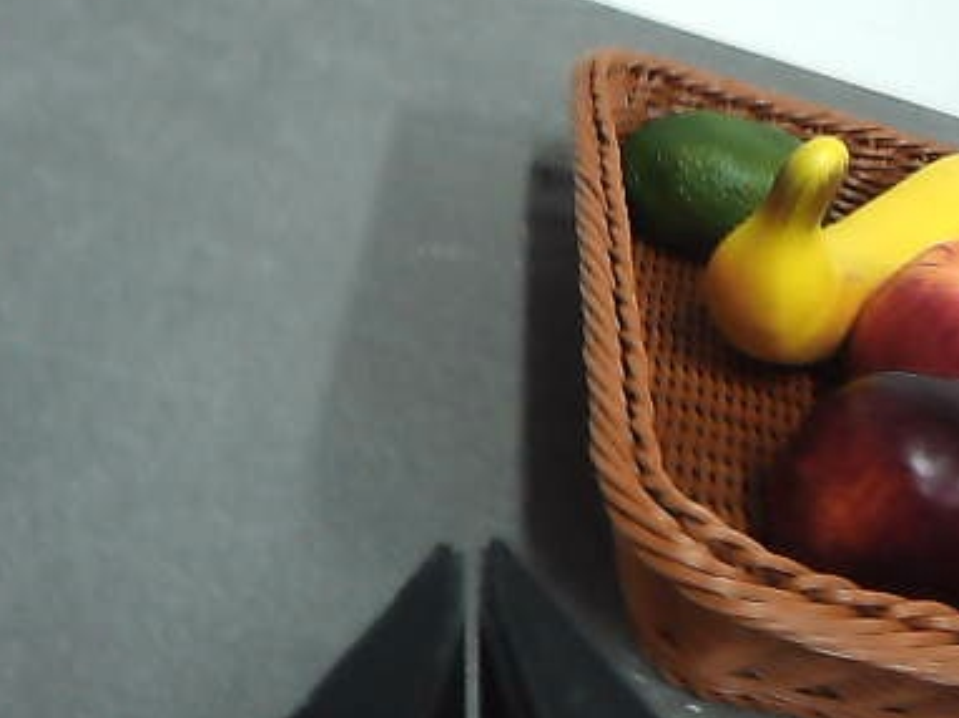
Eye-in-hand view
### Copying the photo's arrangement of the banana at pixel (917,214) and the green avocado at pixel (709,176) onto a shelf, which side would the banana at pixel (917,214) occupy, right or left?
A) left B) right
B

### If the banana at pixel (917,214) started tipping sideways toward the green avocado at pixel (709,176), which side of the banana at pixel (917,214), left or right as the camera sees it, would need a brace?
A) right B) left
B

